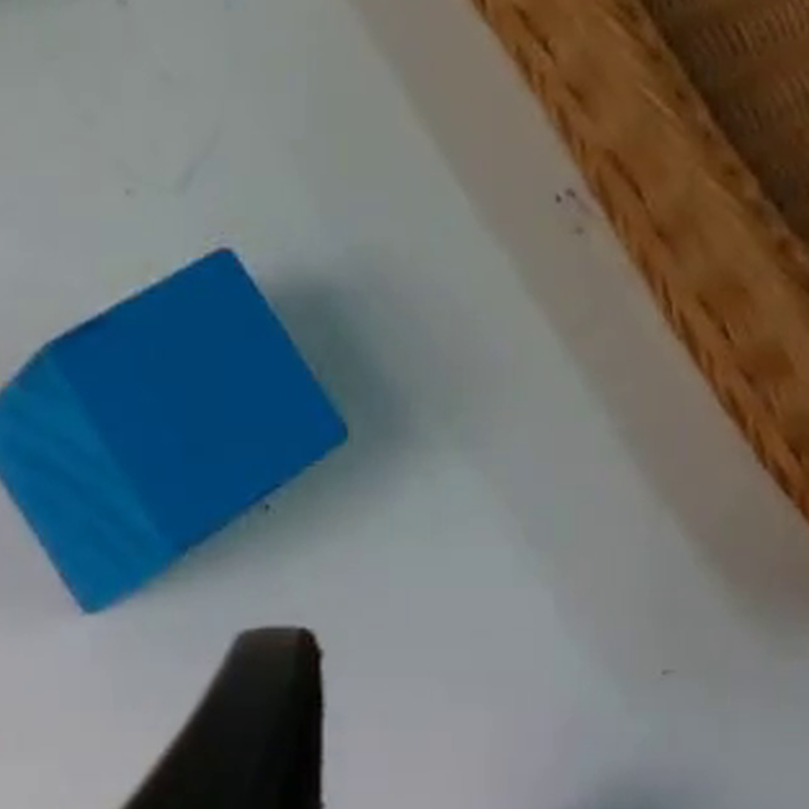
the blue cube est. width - 5 cm
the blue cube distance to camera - 32 cm
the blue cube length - 7 cm
